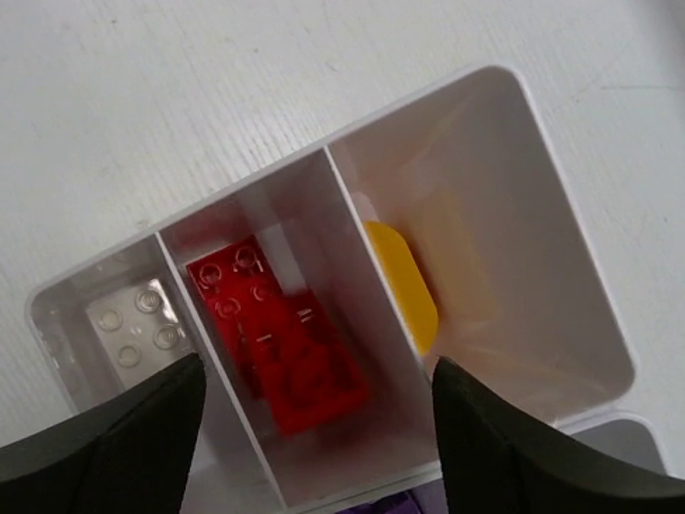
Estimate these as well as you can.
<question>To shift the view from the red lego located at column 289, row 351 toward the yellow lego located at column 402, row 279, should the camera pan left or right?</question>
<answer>right</answer>
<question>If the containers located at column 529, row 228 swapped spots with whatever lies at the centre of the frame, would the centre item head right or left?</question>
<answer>right</answer>
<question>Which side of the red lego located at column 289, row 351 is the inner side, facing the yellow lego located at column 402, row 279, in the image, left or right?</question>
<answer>right</answer>
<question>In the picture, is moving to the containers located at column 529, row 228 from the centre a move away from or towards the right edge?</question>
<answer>towards</answer>
